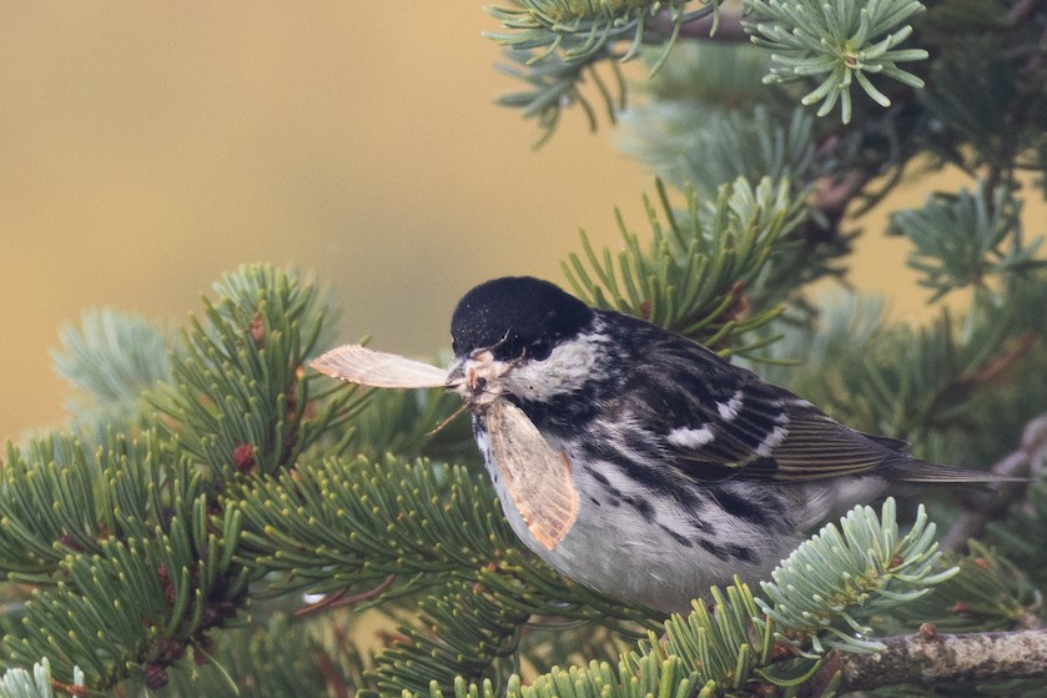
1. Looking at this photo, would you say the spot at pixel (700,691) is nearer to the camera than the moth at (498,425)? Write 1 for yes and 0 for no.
1
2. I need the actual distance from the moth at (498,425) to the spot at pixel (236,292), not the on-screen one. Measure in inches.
2.5
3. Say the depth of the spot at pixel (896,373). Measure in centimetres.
60.9
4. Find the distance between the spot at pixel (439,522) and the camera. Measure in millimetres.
507
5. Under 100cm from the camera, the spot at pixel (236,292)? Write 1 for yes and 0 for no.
1
